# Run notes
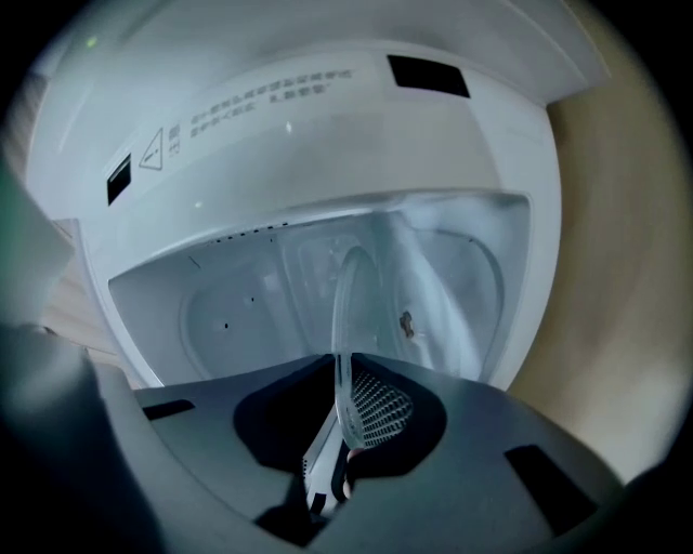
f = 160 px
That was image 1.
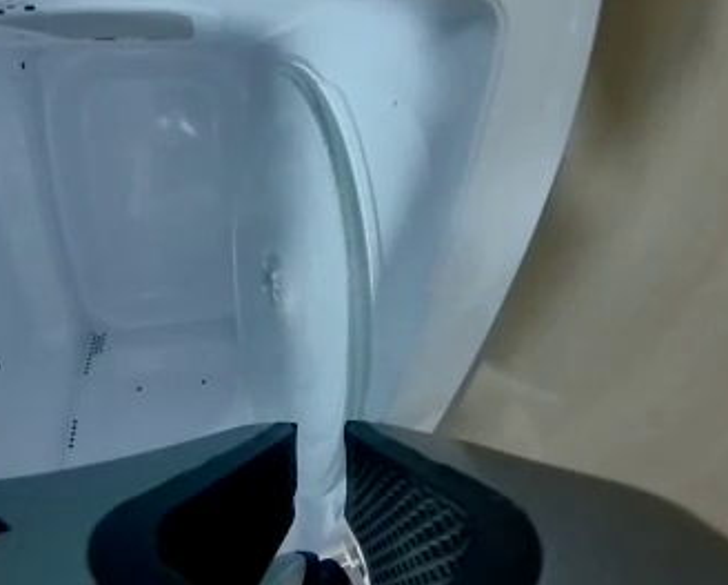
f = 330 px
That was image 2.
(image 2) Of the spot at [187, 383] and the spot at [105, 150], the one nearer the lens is the spot at [105, 150].
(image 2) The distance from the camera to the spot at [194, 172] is 10.4 inches.
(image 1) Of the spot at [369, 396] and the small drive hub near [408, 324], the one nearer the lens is the spot at [369, 396].
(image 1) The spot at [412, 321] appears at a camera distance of 7.3 inches.
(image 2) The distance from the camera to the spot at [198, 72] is 8.3 inches.
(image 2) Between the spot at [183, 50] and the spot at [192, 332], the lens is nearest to the spot at [183, 50].
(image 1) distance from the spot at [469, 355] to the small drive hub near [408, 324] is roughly 4.3 inches
